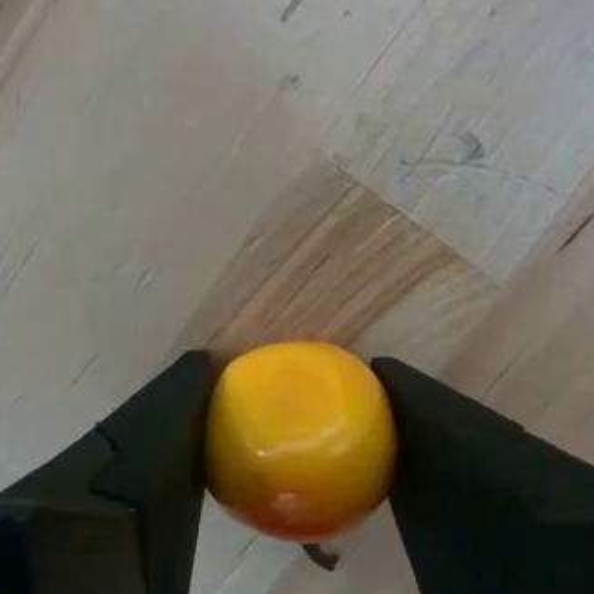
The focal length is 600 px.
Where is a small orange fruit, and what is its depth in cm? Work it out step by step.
Pixel: (300, 440)
Edges: (295, 541), (307, 342)
Apparent size = sqrt((307 - 295)^2 + (541 - 342)^2) = 199 px
True size: about 2.7 cm
Distance = focal length * true size / apparent size = 600 * 2.7 / 199 = 8.1 cm
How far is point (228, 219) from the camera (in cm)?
10.1
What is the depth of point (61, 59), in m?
0.10
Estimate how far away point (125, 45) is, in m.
0.10
